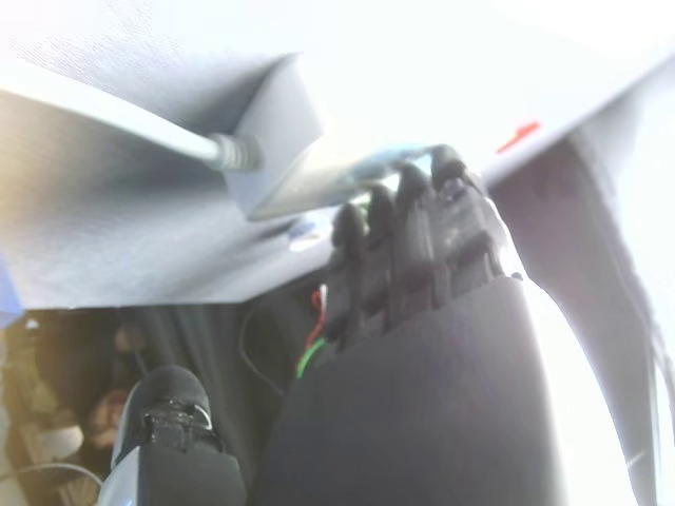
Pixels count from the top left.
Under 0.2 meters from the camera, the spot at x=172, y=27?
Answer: Yes.
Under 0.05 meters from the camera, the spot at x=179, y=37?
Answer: No.
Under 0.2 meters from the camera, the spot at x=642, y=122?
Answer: No.
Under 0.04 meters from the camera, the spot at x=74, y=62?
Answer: No.
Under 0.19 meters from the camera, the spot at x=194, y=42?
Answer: Yes.
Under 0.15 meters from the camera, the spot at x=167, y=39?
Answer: Yes.
